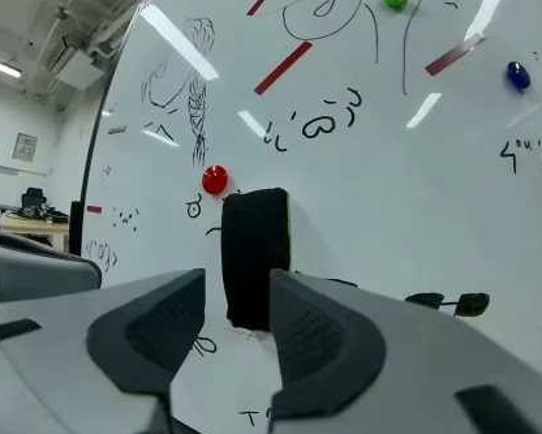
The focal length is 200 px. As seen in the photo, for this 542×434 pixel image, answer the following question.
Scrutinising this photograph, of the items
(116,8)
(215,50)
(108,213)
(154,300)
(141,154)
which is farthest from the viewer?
(116,8)

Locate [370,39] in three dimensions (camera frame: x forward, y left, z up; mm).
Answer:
(140, -109, 166)

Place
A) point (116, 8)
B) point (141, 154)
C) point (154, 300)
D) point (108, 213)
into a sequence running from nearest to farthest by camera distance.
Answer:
1. point (154, 300)
2. point (141, 154)
3. point (108, 213)
4. point (116, 8)

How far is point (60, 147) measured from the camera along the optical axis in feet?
8.546

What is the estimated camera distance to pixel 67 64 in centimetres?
133.7

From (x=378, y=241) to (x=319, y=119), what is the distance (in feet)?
0.368

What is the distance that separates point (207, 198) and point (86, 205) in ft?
0.988

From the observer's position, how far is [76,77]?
166.5 centimetres

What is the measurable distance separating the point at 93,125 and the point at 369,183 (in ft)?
11.818

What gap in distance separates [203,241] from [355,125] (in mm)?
180

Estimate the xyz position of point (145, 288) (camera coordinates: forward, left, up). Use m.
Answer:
(0.078, 0.055, -0.035)

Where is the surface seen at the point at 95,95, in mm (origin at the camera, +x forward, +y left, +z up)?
(2076, 2926, 1934)

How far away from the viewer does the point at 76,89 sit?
2228 mm

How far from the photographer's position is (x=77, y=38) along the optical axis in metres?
1.156

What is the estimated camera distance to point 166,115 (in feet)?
0.713

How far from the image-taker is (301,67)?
16.2cm

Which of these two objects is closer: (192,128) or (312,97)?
(312,97)

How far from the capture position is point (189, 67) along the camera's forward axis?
20.6 centimetres

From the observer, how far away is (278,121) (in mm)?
171

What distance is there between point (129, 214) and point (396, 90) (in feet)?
1.132

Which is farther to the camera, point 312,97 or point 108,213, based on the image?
point 108,213

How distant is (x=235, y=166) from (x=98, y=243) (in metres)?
0.290
